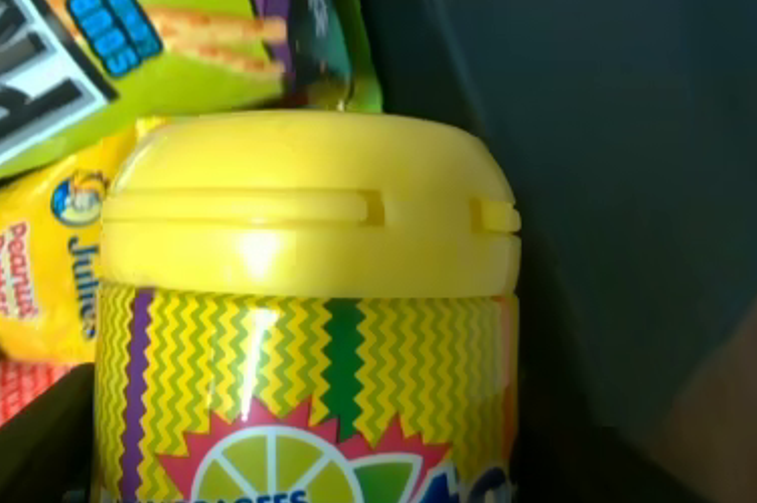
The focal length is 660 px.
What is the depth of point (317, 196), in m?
0.064
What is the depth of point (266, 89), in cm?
17.0
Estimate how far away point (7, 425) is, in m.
0.078
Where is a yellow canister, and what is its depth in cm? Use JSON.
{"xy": [311, 250], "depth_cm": 6.3}
